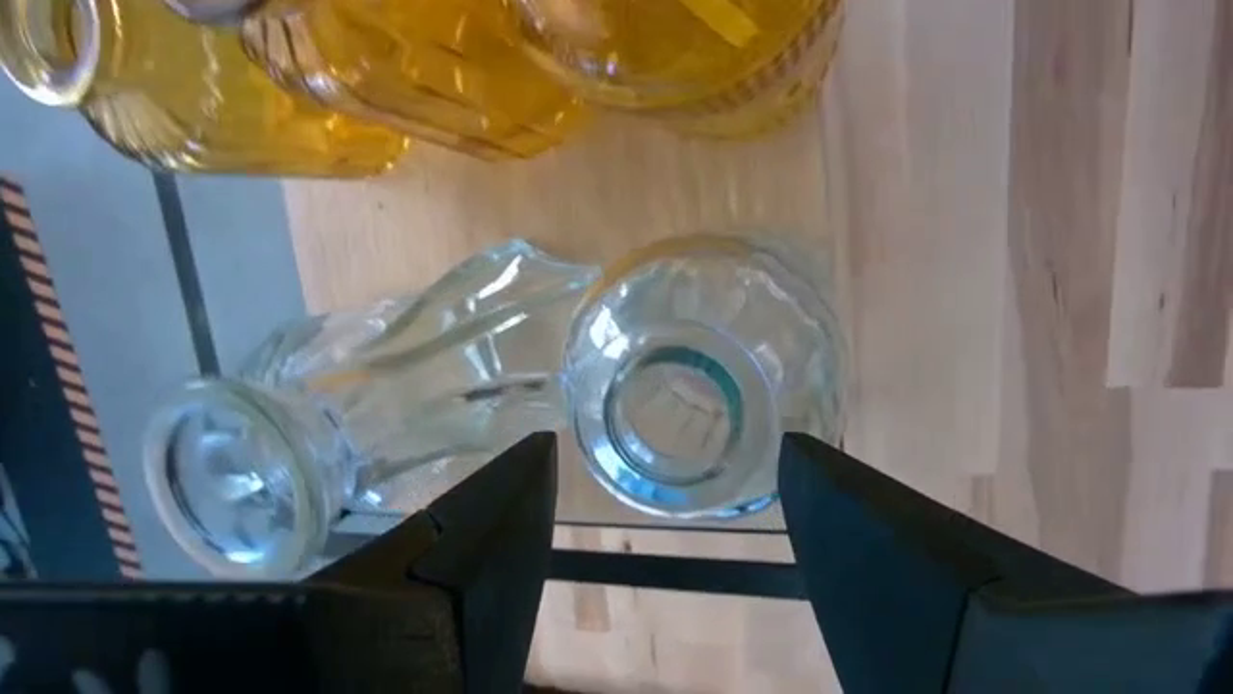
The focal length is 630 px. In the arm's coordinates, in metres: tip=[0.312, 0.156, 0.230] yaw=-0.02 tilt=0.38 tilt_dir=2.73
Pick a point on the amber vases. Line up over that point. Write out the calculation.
Amber vases: pixel (388, 80)
Where the gripper would land: (678, 461)
Offset right in the picture ≈ -0.068 m
Offset up in the picture ≈ 0.072 m
Picture right, in the arm's axes = (cos(yaw), sin(yaw)) = (cos(-0.02), sin(-0.02)) = (1.000, -0.020)
Picture up, in the arm's axes = (-sin(yaw), cos(yaw)) = (0.020, 1.000)
Move = offset right × picture right + offset up × picture up = -0.068 × (1.000, -0.020) + 0.072 × (0.020, 1.000) = (-0.067, 0.073) m
Target = tip + move = (0.312, 0.156) + (-0.067, 0.073) = (0.245, 0.229) m
Distance to move = √((-0.067)² + 0.073²) = 0.099 m
Lined up already (within 0.02 m)? 0.099 ≥ 0.02, so no
